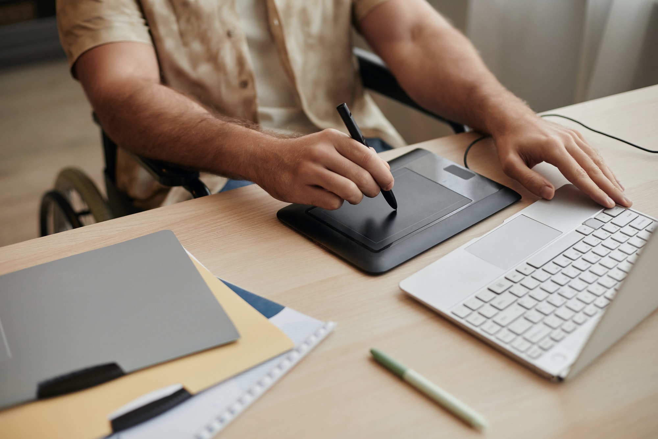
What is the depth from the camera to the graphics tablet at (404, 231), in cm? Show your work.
Edge pixels: (277, 216), (520, 196)
Physical size across the line of sight ≈ 30.4 cm
Apparent size = √((520 - 277)² + (216 - 196)²) = 244 px
Focal length ≈ 510 px
Distance = focal length · physical size / apparent size = 510 · 30.4 / 244 = 63.5 cm
